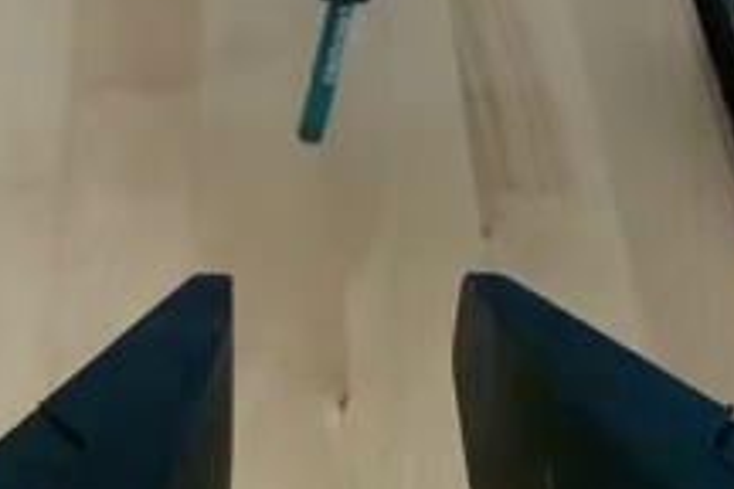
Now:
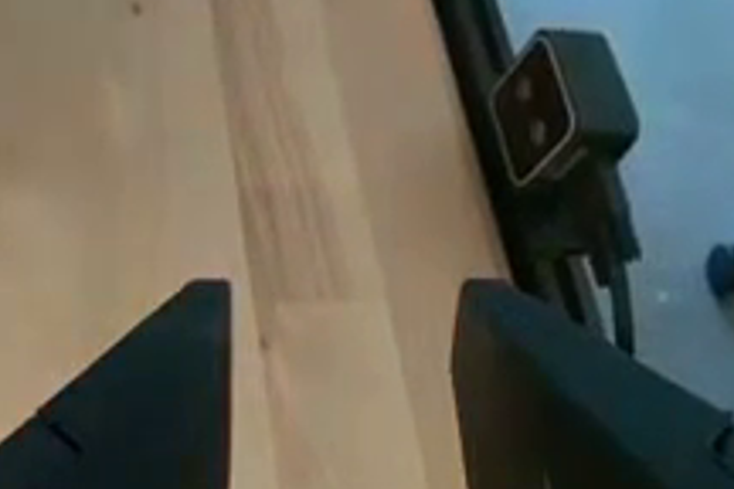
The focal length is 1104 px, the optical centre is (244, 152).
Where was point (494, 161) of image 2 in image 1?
[733, 69]
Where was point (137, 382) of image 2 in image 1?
on the gripper
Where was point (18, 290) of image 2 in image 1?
[248, 173]
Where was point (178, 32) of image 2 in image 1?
out of view
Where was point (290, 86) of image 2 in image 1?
out of view
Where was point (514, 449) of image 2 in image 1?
on the gripper
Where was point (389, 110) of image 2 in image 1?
[619, 16]
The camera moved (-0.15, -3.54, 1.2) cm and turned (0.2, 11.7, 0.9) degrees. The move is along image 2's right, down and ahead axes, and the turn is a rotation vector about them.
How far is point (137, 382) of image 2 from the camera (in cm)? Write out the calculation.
In image 1: it moves with the camera, so can't triangulate
Depth ≈ 8.1 cm
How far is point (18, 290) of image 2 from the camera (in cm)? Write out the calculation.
In image 1: (248, 173)
Lens distortion: small
With the camera's turn undone = (248, 173) rotated by (-0.2, -11.7, -0.9) degrees = (20, 179)
Disparity in y = 179 - 290 = -111 px
Pixels from centre = 179 - 152 = 27 px
Depth = (focal length * move down - pixels from centre * move ahead) / disparity = (1104 * (-3.54) - 27 * 1.2) / (-111) = (-3908.16 - 32.4) / (-111) = -3940.56 / (-111) = 35.5 cm
